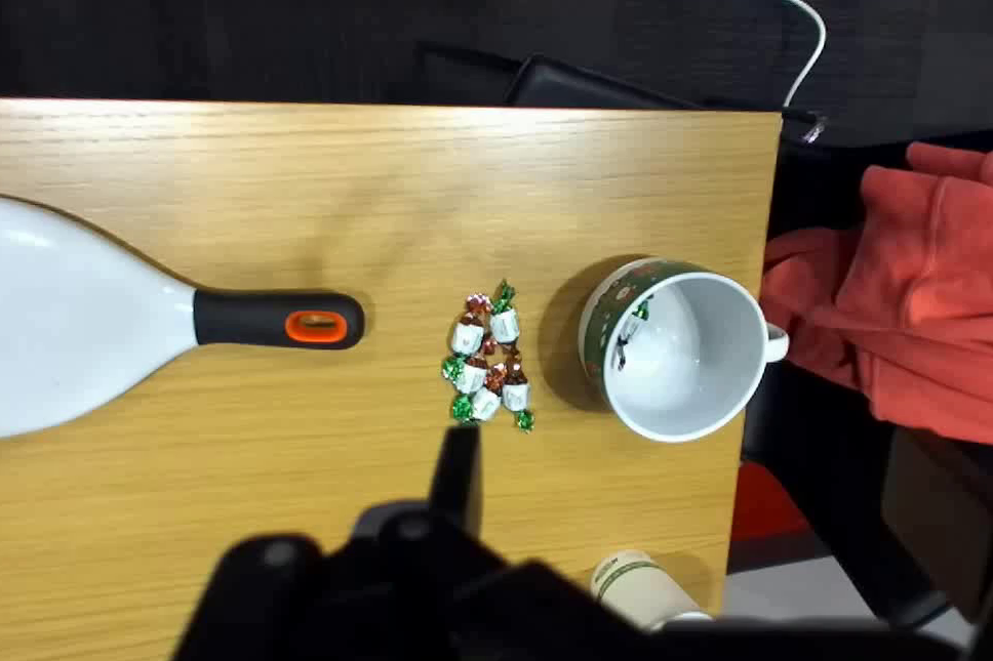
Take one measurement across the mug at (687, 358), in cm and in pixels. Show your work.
Real span ~ 13.4 cm
Edge pixels: (607, 278), (739, 410)
Apparent span = sqrt((739 - 607)**2 + (410 - 278)**2) = 187 px
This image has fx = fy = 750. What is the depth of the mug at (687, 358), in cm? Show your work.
Depth = focal length * real span / apparent span = 750 * 13.4 / 187 = 53.7 cm
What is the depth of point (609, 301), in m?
0.50
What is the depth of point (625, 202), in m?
0.54
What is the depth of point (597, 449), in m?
0.61
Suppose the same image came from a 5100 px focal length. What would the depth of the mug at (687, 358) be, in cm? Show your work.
Depth = focal length * real span / apparent span = 5100 * 13.4 / 187 = 365.5 cm
